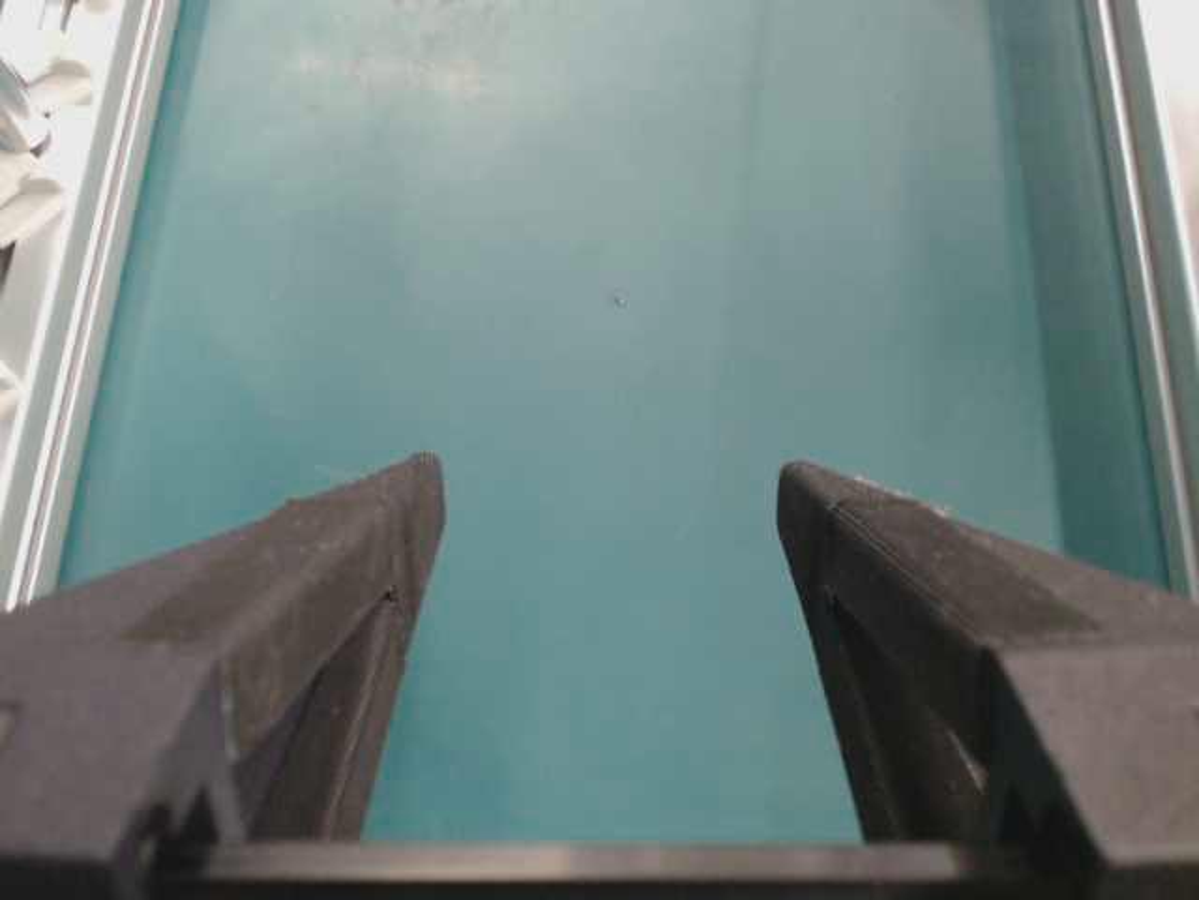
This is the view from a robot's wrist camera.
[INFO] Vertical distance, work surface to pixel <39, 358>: 0.029 m
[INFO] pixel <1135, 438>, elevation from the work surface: 0.000 m
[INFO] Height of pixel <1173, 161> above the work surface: 0.019 m
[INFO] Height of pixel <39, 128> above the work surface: 0.035 m
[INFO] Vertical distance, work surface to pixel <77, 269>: 0.023 m
